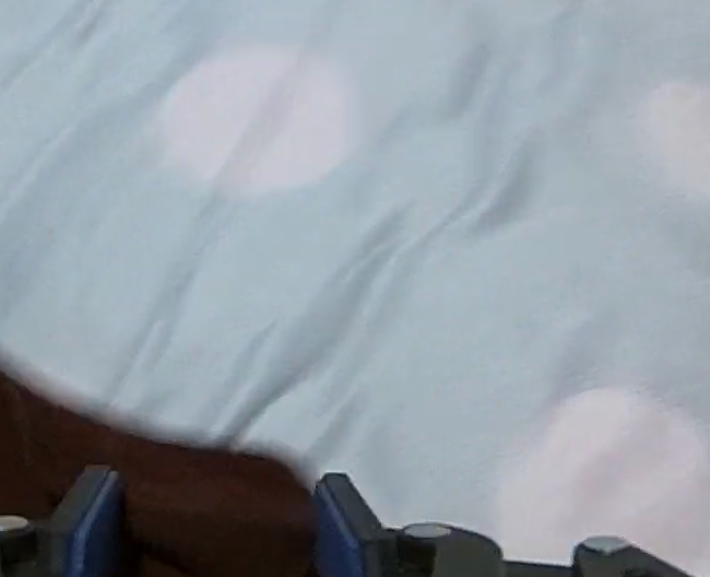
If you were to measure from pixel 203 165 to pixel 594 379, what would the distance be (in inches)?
5.84

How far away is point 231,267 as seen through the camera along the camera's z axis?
0.843 ft

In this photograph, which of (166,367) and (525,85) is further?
(525,85)

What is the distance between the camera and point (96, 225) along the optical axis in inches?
10.42

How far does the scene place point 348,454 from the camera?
22.7cm

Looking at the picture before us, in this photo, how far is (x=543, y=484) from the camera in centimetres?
22.3

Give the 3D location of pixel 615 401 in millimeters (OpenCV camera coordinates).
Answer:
(79, 33, 236)

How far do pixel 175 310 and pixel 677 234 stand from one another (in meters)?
0.171

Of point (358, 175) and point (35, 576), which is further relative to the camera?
point (358, 175)

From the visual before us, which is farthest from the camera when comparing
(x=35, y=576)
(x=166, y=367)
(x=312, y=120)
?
(x=312, y=120)

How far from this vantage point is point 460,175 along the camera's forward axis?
28.0 centimetres

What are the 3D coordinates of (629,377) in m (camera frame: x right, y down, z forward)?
(0.085, 0.026, 0.241)

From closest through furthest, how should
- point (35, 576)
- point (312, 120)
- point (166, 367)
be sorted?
1. point (35, 576)
2. point (166, 367)
3. point (312, 120)

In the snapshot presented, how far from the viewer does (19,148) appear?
0.931 ft

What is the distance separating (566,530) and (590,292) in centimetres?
7.8

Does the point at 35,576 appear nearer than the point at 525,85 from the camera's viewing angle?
Yes

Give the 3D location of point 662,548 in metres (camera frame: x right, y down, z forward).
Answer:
(0.089, 0.072, 0.213)

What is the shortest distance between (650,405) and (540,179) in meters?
0.088

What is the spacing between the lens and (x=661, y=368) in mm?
242

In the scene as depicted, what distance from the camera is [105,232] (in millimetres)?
263

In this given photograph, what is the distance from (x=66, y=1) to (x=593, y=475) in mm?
284

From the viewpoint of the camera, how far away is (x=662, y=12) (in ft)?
1.096

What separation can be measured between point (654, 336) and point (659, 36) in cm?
14.8
